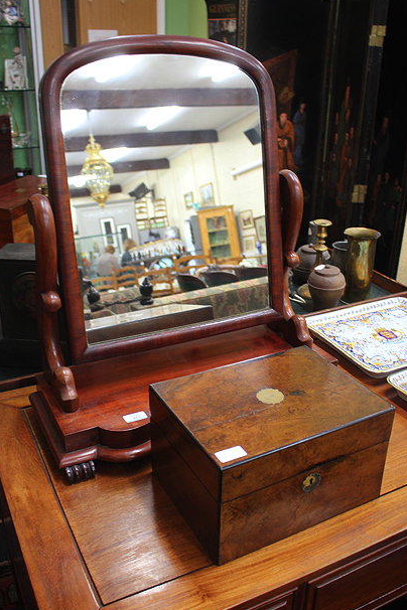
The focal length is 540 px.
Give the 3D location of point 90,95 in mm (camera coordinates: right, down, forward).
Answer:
(-202, -375, 969)

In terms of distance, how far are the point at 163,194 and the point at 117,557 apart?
0.69 meters

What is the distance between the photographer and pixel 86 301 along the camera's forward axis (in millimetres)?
1039

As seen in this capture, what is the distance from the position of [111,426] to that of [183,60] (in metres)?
0.70

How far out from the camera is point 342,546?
0.80 m

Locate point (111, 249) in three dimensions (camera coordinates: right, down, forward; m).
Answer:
(-0.18, -0.11, 1.09)

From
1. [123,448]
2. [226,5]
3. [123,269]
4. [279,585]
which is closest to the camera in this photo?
[279,585]

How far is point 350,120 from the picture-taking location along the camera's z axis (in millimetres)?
2235

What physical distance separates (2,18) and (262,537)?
2.92m

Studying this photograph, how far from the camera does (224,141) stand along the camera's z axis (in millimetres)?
1118

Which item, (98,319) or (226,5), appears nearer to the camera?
(98,319)

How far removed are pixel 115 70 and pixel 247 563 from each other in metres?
0.86

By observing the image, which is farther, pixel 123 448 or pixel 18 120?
pixel 18 120

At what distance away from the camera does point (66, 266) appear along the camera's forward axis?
963 mm

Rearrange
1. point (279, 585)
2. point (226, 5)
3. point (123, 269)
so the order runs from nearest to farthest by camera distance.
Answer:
point (279, 585) → point (123, 269) → point (226, 5)

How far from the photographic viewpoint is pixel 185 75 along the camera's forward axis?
105 cm

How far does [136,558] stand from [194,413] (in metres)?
0.22

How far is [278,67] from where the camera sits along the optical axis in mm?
2356

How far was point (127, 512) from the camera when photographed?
856 millimetres

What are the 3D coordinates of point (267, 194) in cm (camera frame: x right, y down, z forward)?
(13, -23, 114)

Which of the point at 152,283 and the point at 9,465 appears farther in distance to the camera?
the point at 152,283

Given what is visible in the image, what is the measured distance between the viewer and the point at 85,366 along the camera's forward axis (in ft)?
3.66

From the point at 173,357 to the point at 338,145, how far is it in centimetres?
156
